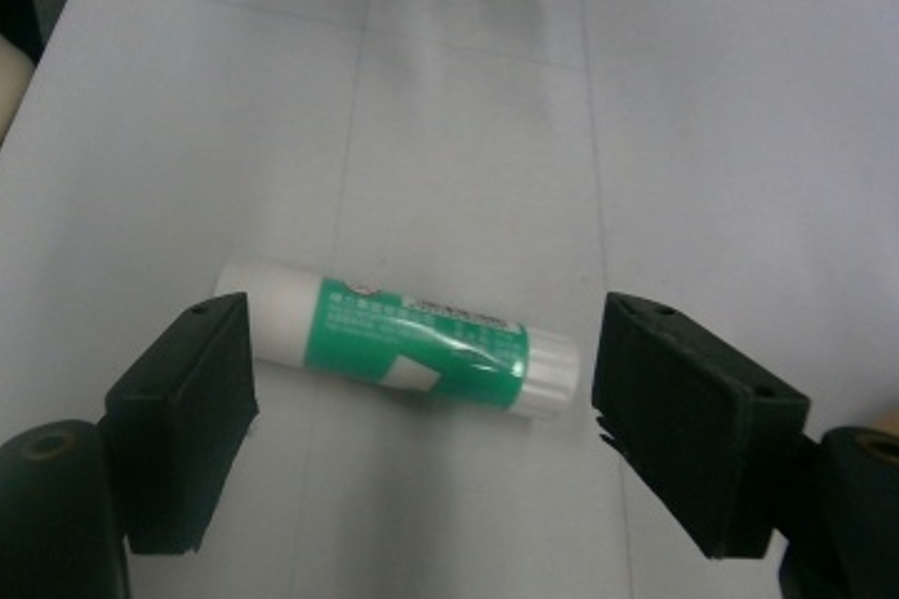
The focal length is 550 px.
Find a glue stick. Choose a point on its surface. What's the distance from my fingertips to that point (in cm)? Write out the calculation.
Where the fingertips would meet: pixel (419, 330), depth ~ 11.2 cm
Glue stick: pixel (345, 330), depth ~ 13.7 cm
Forward = object depth - fingertip depth = 13.7 - 11.2 = 2.5 cm
Right of the fingertips ~ -1.6 cm
Down from the fingertips ~ 0.1 cm
Distance = sqrt(forward**2 + right**2 + down**2) = sqrt(2.5**2 + (-1.6)**2 + 0.1**2) = 3.0 cm
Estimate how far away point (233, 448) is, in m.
0.088
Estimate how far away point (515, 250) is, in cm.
18.3
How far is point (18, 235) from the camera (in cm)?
16.0
